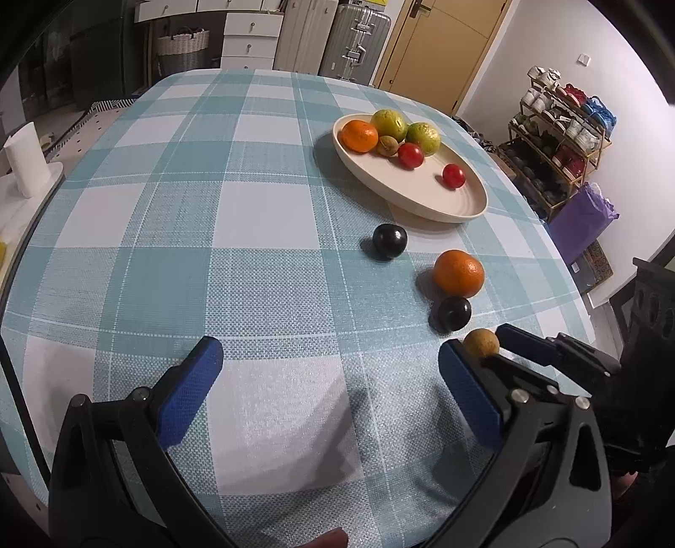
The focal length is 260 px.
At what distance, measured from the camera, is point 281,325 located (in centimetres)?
14.6

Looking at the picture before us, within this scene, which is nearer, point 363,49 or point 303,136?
point 303,136

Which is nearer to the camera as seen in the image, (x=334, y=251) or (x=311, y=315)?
(x=311, y=315)

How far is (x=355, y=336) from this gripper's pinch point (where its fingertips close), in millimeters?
29

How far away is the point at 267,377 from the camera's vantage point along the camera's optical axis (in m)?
0.126

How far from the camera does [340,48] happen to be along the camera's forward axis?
119.4 centimetres

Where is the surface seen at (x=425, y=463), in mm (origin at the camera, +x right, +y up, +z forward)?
(56, -119, 113)

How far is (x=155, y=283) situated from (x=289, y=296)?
0.088 m

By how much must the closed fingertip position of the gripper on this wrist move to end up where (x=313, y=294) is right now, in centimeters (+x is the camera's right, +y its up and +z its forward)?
(-1.1, 1.6, 3.3)

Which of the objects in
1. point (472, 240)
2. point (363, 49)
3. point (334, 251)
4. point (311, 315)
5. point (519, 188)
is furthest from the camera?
point (519, 188)

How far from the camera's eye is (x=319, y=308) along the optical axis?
159 millimetres

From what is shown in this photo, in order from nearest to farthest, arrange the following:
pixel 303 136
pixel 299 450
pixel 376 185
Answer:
pixel 299 450 → pixel 376 185 → pixel 303 136

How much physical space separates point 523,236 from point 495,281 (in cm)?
14.6

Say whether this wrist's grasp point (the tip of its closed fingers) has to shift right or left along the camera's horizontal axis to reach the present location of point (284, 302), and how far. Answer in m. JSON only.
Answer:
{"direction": "left", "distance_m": 0.028}

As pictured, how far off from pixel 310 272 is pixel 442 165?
26.6 cm

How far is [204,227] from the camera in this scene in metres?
0.170

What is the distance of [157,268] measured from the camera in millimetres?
142

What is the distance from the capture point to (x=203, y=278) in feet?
0.488

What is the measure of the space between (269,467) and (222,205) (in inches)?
7.06

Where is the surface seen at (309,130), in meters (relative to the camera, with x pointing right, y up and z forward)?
(-0.027, 0.164, 0.290)

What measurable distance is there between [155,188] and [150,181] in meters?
0.014

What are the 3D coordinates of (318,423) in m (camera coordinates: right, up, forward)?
(-0.007, -0.084, 0.118)

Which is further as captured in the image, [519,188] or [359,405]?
[519,188]

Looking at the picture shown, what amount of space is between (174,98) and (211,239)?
0.310m

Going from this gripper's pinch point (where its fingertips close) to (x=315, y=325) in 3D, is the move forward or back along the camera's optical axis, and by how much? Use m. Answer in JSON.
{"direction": "forward", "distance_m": 0.021}

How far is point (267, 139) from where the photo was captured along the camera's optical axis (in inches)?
10.06

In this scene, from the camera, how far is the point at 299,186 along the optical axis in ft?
0.723
